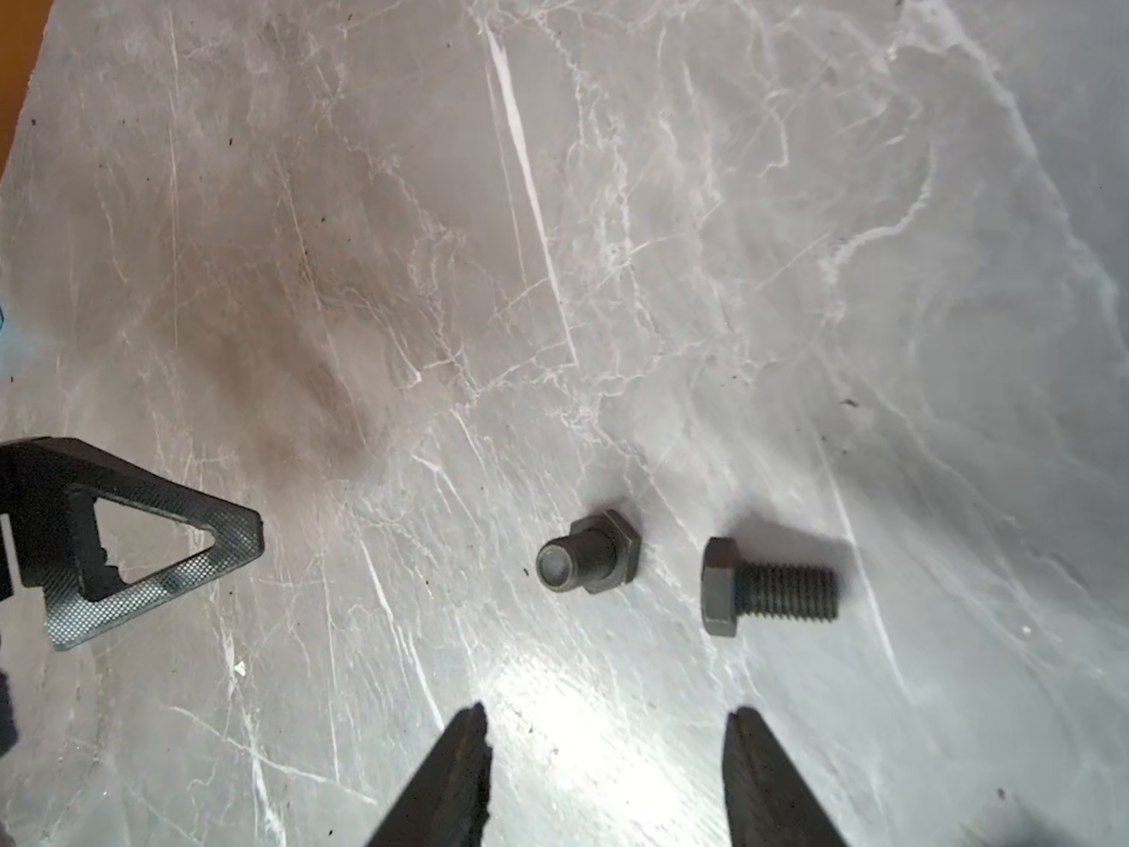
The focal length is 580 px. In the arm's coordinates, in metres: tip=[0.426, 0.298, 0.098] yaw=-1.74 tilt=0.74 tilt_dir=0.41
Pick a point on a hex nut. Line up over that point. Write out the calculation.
Hex nut: pixel (609, 522)
Going straight down, the gripper lands at: (724, 631)
Error right in the picture: about -0.031 m
Error up in the picture: about 0.029 m
Picture right, in the arm's axes = (cos(yaw), sin(yaw)) = (cos(-1.74), sin(-1.74)) = (-0.168, -0.986)
Picture up, in the arm's axes = (-sin(yaw), cos(yaw)) = (0.986, -0.168)
Move = error right * picture right + error up * picture up = -0.031 * (-0.168, -0.986) + 0.029 * (0.986, -0.168) = (0.034, 0.026) m
New position = tip + move = (0.426, 0.298) + (0.034, 0.026) = (0.460, 0.324) m
Distance to move = sqrt(0.034^2 + 0.026^2) = 0.043 m
Lined up before moving (within 0.02 m)? 0.043 >= 0.02, so no
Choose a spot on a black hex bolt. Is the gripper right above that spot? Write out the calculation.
Black hex bolt: pixel (780, 590)
Going straight down, the gripper lands at: (724, 631)
Error right in the picture: about 0.019 m
Error up in the picture: about 0.014 m
Picture right, in the arm's axes = (cos(yaw), sin(yaw)) = (cos(-1.74), sin(-1.74)) = (-0.168, -0.986)
Picture up, in the arm's axes = (-sin(yaw), cos(yaw)) = (0.986, -0.168)
Move = error right * picture right + error up * picture up = 0.019 * (-0.168, -0.986) + 0.014 * (0.986, -0.168) = (0.011, -0.021) m
New position = tip + move = (0.426, 0.298) + (0.011, -0.021) = (0.437, 0.277) m
Distance to move = sqrt(0.011^2 + (-0.021)^2) = 0.024 m
Lined up (within 0.02 m)? 0.024 >= 0.02, so no
